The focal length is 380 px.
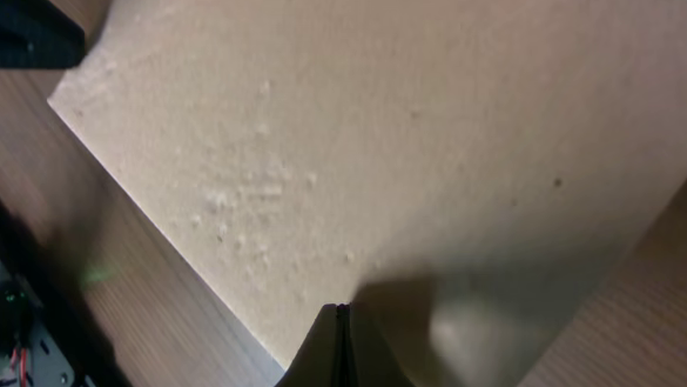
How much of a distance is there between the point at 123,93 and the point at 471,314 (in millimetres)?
147

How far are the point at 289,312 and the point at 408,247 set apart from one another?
0.134ft

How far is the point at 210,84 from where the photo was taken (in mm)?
132

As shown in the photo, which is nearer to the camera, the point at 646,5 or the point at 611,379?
the point at 646,5

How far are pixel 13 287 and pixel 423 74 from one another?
1.387 ft

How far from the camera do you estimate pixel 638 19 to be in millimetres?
84

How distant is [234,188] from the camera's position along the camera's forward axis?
0.408 feet

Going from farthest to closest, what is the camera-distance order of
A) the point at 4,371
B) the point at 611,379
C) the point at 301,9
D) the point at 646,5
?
the point at 4,371 → the point at 611,379 → the point at 301,9 → the point at 646,5

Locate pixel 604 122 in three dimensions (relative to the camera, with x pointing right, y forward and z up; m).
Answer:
(0.060, 0.087, 0.016)

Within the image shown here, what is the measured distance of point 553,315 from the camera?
0.090 meters

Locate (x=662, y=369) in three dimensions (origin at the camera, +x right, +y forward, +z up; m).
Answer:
(0.143, 0.170, -0.079)

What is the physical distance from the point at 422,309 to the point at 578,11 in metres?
0.082

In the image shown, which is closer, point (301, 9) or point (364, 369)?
point (364, 369)

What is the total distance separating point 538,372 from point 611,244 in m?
0.136

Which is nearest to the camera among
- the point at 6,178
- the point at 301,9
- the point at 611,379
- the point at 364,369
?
the point at 364,369

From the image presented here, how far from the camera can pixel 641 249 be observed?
0.564ft

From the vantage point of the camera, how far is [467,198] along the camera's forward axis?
0.098 m

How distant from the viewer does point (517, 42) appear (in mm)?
95

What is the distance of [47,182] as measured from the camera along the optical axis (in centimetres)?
37.2

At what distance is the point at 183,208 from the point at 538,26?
4.71 inches

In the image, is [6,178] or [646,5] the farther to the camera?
[6,178]

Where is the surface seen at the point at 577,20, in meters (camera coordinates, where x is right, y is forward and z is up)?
(0.056, 0.089, 0.041)

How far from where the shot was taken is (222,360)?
27.9cm
